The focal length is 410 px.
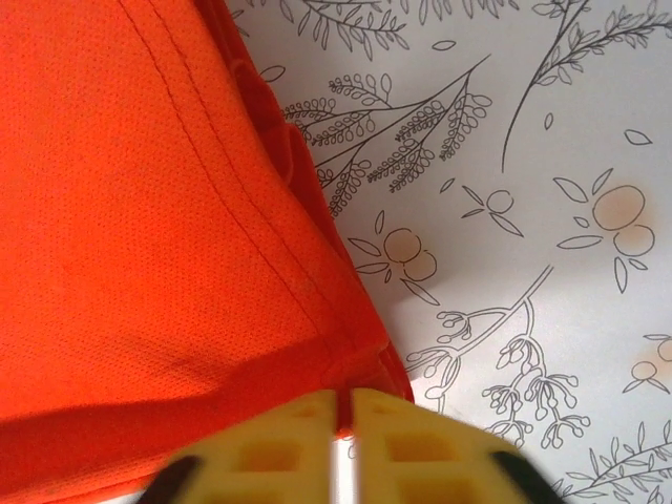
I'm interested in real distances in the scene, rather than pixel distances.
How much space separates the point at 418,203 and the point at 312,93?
0.140 ft

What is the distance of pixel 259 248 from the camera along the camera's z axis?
11.1 cm

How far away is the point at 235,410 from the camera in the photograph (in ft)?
0.41

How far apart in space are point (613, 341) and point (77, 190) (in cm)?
15.9

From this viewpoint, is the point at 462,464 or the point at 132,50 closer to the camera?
the point at 462,464

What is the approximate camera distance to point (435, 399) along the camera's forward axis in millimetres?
127

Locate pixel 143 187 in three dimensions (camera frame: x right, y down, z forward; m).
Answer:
(-0.054, -0.018, 0.111)

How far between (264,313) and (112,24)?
83mm

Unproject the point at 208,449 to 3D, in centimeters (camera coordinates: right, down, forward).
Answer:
(-2.1, 3.2, 6.5)

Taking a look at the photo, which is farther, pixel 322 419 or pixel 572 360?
pixel 572 360

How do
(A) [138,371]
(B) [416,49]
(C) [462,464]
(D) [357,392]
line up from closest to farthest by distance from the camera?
1. (C) [462,464]
2. (D) [357,392]
3. (B) [416,49]
4. (A) [138,371]

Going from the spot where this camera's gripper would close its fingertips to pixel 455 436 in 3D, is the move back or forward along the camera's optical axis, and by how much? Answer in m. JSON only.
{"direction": "back", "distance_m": 0.025}

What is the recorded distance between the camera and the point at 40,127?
0.11 metres

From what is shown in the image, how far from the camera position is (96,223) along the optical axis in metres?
0.12

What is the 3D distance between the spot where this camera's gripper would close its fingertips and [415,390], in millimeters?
42

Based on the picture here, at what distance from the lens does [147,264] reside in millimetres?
119

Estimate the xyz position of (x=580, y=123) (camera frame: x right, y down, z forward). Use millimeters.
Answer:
(62, -33, 105)

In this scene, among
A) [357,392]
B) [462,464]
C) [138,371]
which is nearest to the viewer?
[462,464]

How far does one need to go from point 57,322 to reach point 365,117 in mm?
117

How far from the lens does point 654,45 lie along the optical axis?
9.9 centimetres

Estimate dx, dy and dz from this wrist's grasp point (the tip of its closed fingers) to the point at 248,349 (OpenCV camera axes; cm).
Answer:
(-2.8, -0.7, 2.9)

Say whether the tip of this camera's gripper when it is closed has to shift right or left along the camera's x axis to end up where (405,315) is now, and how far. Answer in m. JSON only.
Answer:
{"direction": "right", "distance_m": 0.019}

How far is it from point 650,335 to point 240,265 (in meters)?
0.12

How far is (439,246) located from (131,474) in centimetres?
12.1

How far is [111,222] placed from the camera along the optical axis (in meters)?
0.12

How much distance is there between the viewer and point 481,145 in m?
0.11

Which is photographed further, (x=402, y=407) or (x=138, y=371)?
(x=138, y=371)
